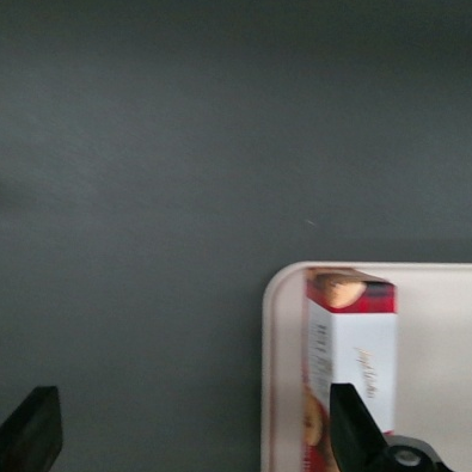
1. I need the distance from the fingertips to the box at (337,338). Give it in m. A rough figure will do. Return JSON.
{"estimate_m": 0.13}
